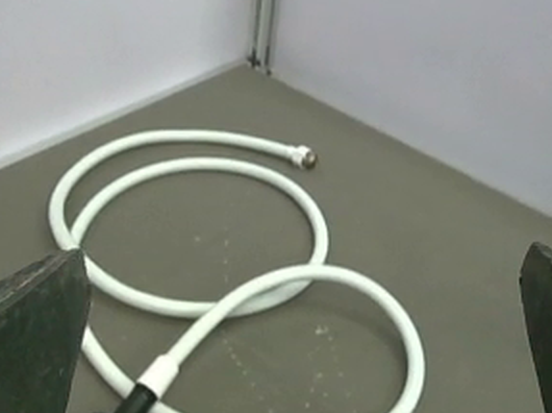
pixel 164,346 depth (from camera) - 64.5 centimeters
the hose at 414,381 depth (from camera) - 63.1 centimeters
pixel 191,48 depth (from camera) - 101.1 centimeters
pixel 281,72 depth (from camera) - 111.1 centimeters
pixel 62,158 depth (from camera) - 84.3 centimeters
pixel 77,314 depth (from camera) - 15.1 centimeters
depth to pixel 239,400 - 60.9 centimeters
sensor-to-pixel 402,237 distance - 79.3 centimeters
